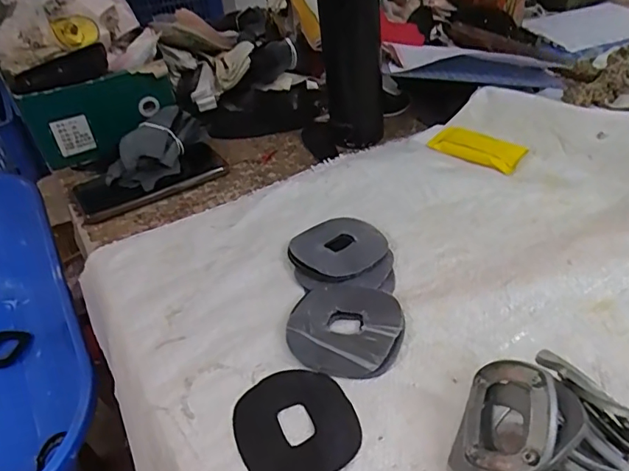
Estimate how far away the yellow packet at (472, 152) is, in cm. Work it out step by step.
Edge pixels: (435, 135), (518, 163)
Real size ~ 9.7 cm
Size in the image = sqrt((518 - 435)**2 + (163 - 135)**2) = 88 px
Focal length ~ 510 px
Distance = focal length * real size / size in the image = 510 * 9.7 / 88 = 56.2 cm
